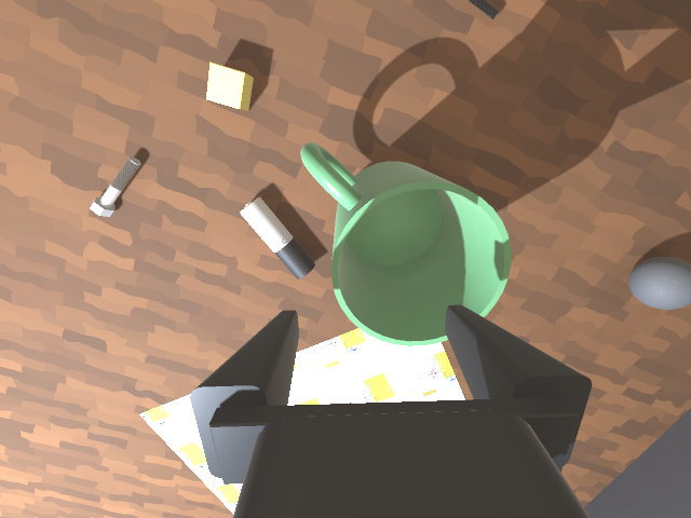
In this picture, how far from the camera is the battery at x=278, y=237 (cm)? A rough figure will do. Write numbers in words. twenty-three centimetres
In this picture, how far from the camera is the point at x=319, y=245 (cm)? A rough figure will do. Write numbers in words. twenty-five centimetres
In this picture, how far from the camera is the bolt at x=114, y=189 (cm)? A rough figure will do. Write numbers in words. twenty-two centimetres
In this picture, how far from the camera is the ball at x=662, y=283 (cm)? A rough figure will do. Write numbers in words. twenty-three centimetres
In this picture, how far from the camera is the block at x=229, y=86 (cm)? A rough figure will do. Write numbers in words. nineteen centimetres
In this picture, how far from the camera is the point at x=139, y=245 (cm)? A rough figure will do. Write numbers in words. twenty-five centimetres
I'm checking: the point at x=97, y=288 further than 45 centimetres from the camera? no
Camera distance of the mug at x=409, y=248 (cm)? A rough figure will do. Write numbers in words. twenty-four centimetres
